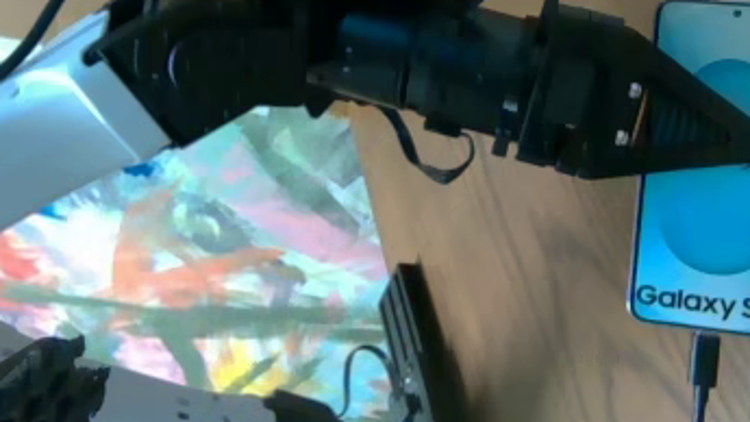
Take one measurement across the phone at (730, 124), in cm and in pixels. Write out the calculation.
True size ≈ 14.0 cm
Edge pixels: (711, 329), (743, 0)
Apparent size = sqrt((743 - 711)^2 + (329 - 0)^2) = 331 px
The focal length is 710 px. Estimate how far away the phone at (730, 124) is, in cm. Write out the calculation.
Depth = focal length * true size / apparent size = 710 * 14.0 / 331 = 30.0 cm
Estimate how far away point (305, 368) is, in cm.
129.4
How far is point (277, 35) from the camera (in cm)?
27.7
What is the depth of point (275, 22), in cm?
28.4
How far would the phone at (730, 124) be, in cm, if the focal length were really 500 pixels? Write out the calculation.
Depth = focal length * true size / apparent size = 500 * 14.0 / 331 = 21.1 cm
